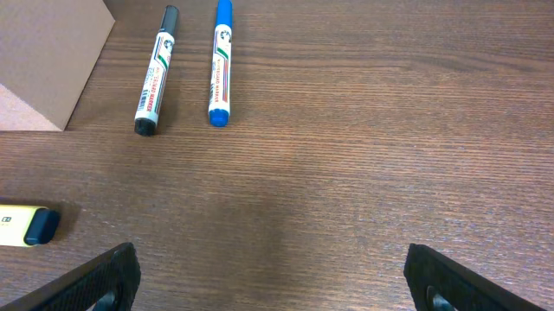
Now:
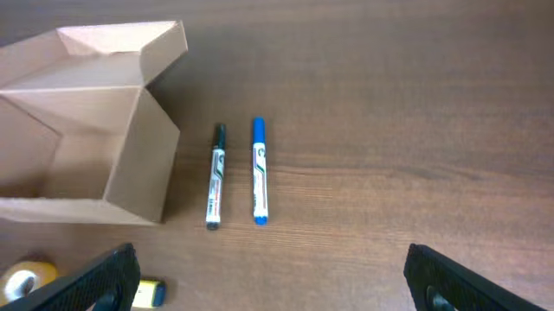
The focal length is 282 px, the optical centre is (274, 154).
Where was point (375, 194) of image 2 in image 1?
[387, 89]
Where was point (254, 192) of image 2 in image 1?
[212, 82]
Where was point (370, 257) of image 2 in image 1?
[385, 168]
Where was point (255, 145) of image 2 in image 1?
[217, 28]
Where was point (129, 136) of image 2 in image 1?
out of view
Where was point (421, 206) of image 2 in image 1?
[453, 102]
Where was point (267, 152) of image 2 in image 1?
[233, 38]
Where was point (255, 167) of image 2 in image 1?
[215, 52]
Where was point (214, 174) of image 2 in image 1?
[154, 61]
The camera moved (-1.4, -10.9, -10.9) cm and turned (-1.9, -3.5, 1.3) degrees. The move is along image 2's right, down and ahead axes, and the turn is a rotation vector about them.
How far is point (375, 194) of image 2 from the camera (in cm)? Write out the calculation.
In image 1: (387, 89)
Lens distortion: small
Corrected for the turn = (387, 89) rotated by (1.9, 3.5, -1.3) degrees = (407, 74)
Parallax in y = 74 - 194 = -120 px
Pixels from centre = 74 - 154 = -80 px
Depth = (focal length * move down - pixels from centre * move ahead) / parallax = (282 * (-10.9) - (-80) * (-10.9)) / (-120) = (-3073.8 - 872) / (-120) = -3945.8 / (-120) = 32.9 cm
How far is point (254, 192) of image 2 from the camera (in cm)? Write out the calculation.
In image 1: (212, 82)
Lens distortion: small
Corrected for the turn = (212, 82) rotated by (1.9, 3.5, -1.3) degrees = (228, 74)
Parallax in y = 74 - 192 = -118 px
Pixels from centre = 74 - 154 = -80 px
Depth = (focal length * move down - pixels from centre * move ahead) / parallax = (282 * (-10.9) - (-80) * (-10.9)) / (-118) = (-3073.8 - 872) / (-118) = -3945.8 / (-118) = 33.4 cm
